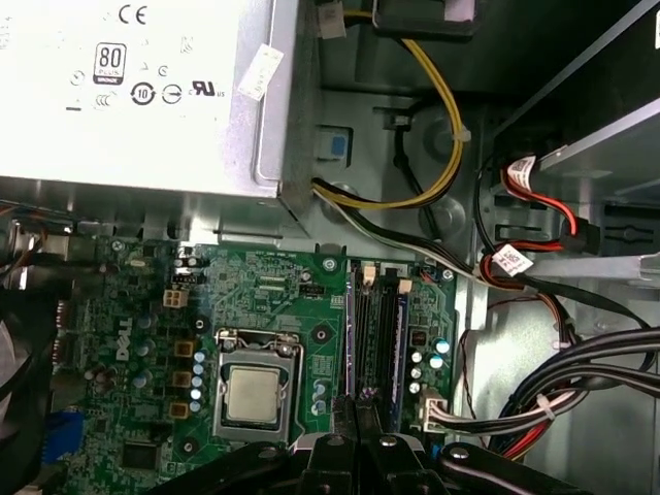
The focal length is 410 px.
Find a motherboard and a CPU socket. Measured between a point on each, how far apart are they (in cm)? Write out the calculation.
Motherboard: pixel (204, 351), depth ≈ 25.1 cm
CPU socket: pixel (260, 370), depth ≈ 24.5 cm
Gap across the image ≈ 3.7 cm
Depth gap = 25.1 − 24.5 = 0.6 cm
Total distance = √(gap across the image² + depth gap²) = √(3.7² + 0.6²) = 3.7 cm
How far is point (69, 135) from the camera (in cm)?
11.4
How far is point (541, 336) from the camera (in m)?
0.27
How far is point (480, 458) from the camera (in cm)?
9.8
